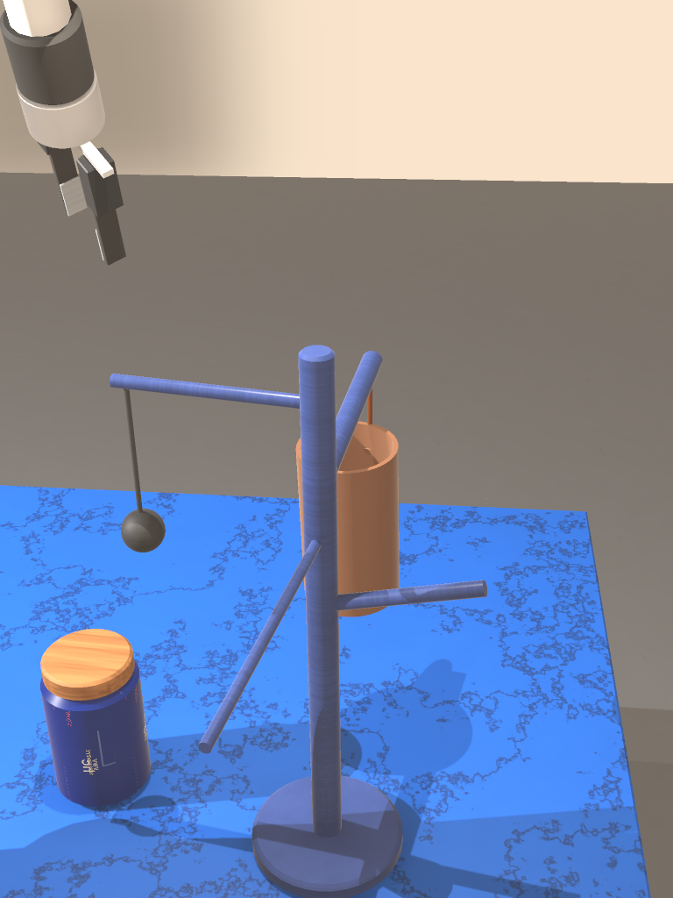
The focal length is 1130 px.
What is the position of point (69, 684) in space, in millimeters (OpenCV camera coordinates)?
(-176, 156, 748)

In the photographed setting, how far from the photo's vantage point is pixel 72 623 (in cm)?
99.1

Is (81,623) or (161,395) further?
(161,395)

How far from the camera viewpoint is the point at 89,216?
14.141 ft

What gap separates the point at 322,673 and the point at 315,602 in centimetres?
5.3

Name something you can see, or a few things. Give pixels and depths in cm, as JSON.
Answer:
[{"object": "ball", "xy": [143, 530], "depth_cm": 67.4}]

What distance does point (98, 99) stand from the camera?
2.683 feet

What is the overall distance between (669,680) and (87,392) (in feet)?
5.501

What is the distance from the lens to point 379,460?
0.755 m

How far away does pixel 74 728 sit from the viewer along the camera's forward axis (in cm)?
76.1

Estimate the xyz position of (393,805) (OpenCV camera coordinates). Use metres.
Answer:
(0.040, 0.247, 0.785)

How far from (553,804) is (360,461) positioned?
0.281m

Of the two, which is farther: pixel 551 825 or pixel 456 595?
pixel 551 825

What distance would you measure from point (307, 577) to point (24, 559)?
50.4 centimetres

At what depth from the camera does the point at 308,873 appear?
0.732 meters

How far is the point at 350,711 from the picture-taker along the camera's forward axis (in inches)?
34.91

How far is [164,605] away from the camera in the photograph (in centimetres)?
101.2

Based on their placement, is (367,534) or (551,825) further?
(551,825)
